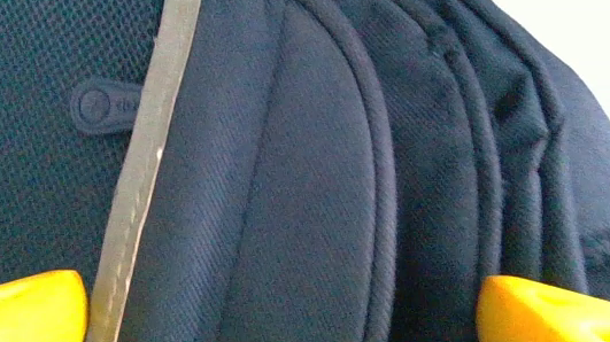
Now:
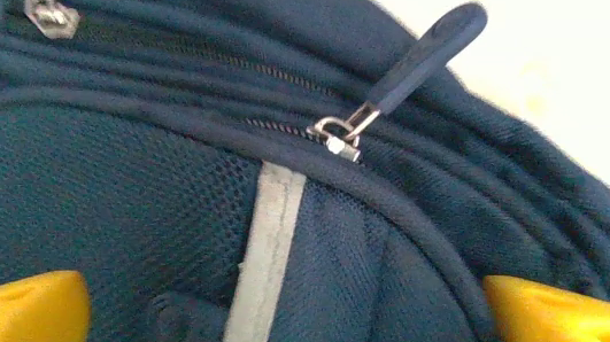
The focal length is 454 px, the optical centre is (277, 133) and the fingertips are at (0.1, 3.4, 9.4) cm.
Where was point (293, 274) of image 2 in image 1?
[200, 40]
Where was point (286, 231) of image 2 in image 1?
[194, 4]
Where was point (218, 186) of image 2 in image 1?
out of view
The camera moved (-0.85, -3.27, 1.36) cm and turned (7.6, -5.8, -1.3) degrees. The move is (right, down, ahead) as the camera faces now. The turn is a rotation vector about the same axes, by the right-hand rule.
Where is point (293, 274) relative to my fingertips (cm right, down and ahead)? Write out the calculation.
Same point in image 1: (200, 40)
Lens distortion: small
Corrected for the turn = (200, 40) rotated by (-7.6, 5.8, 1.3) degrees = (249, 101)
Shift in y = 101 - 274 = -173 px
Pixels from centre = 101 - 133 = -32 px
Depth = (focal length * move down - pixels from centre * move ahead) / shift = (454 * (-3.27) - (-32) * 1.36) / (-173) = (-1484.58 - (-43.52)) / (-173) = -1441.06 / (-173) = 8.3 cm
Right of the camera = (x - centre x) * depth / focal length = (293 - 277) * 8.3 / 454 = 0.3 cm
Down from the camera = (y - centre y) * depth / focal length = (274 - 133) * 8.3 / 454 = 2.6 cm
From the fingertips = (right, down, depth) - fingertips = (0.3, 2.6, 8.3) - (0.1, 3.4, 9.4) = (0.2, -0.8, -1.1) cm
Is that point where the fingertips would close? maybe
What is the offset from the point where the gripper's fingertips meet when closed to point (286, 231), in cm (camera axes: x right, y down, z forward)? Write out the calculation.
Same point in image 1: (194, 4)
Lens distortion: small
Corrected for the turn = (194, 4) rotated by (-7.6, 5.8, 1.3) degrees = (245, 67)
Shift in y = 67 - 231 = -164 px
Pixels from centre = 67 - 133 = -66 px
Depth = (focal length * move down - pixels from centre * move ahead) / shift = (454 * (-3.27) - (-66) * 1.36) / (-164) = (-1484.58 - (-89.76)) / (-164) = -1394.82 / (-164) = 8.5 cm
Right of the camera = (x - centre x) * depth / focal length = (286 - 277) * 8.5 / 454 = 0.2 cm
Down from the camera = (y - centre y) * depth / focal length = (231 - 133) * 8.5 / 454 = 1.8 cm
From the fingertips = (right, down, depth) - fingertips = (0.2, 1.8, 8.5) - (0.1, 3.4, 9.4) = (0.1, -1.6, -0.9) cm
Is that point where the fingertips would close? no
